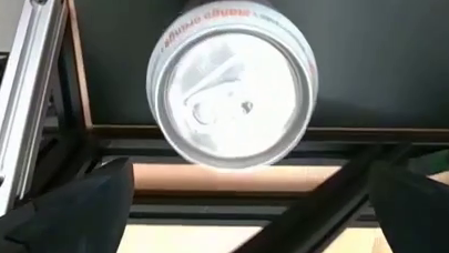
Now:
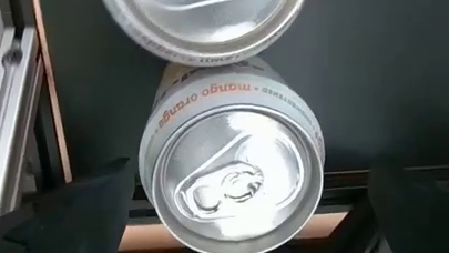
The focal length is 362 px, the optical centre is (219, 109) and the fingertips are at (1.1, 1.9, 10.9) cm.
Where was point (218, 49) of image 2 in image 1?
out of view
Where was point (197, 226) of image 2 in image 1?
[195, 139]
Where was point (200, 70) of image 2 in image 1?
[207, 1]
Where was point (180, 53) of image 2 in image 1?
out of view
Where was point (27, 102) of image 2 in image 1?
[51, 41]
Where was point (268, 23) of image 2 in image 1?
out of view
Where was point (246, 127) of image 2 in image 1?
[242, 48]
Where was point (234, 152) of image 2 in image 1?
[230, 71]
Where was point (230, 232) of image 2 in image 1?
[224, 148]
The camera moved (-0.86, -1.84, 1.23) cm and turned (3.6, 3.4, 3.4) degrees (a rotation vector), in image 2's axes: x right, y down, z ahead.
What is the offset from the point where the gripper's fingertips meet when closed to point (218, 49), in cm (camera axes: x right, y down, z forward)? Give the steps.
In image 1: out of view, so can't triangulate
Estimated depth ≈ 10.4 cm
Right of the camera = (x - centre x) · depth / focal length = (218 - 219) · 10.4 / 362 = 0.0 cm
Down from the camera = (y - centre y) · depth / focal length = (49 - 109) · 10.4 / 362 = -1.7 cm
From the fingertips = (right, down, depth) - fingertips = (0.0, -1.7, 10.4) - (1.1, 1.9, 10.9) = (-1.1, -3.6, -0.5) cm
Would the fingertips close on that exact spot? no
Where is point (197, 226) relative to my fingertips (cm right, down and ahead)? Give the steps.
In image 1: (195, 139)
Lens distortion: small
With the camera's turn undone = (195, 139) rotated by (-3.6, -3.4, -3.4) degrees = (176, 164)
Disparity in y = 164 - 226 = -62 px
Pixels from centre = 164 - 109 = 55 px
Depth = (focal length · move down - pixels from centre · move ahead) / disparity = (362 · (-1.84) - 55 · 1.23) / (-62) = (-666.08 - 67.65) / (-62) = -733.73 / (-62) = 11.8 cm
Right of the camera = (x - centre x) · depth / focal length = (197 - 219) · 11.8 / 362 = -0.7 cm
Down from the camera = (y - centre y) · depth / focal length = (226 - 109) · 11.8 / 362 = 3.8 cm
From the fingertips = (right, down, depth) - fingertips = (-0.7, 3.8, 11.8) - (1.1, 1.9, 10.9) = (-1.8, 1.9, 0.9) cm
Would the fingertips close on that exact spot? no
